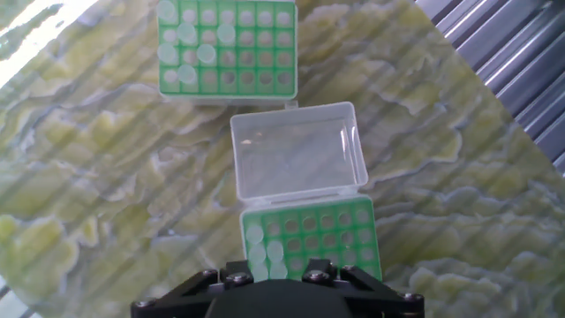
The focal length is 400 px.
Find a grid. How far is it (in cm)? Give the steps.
Location: (226, 52)
Edge pixels: (158, 49), (295, 49)
Apparent size = 295 − 158 = 137 px
Actual size ≈ 11.9 cm
Depth = focal length × actual size ÷ apparent size = 400 × 11.9 ÷ 137 = 34.7 cm
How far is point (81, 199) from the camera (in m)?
0.488
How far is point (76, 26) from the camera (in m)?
0.479
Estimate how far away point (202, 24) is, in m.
0.351
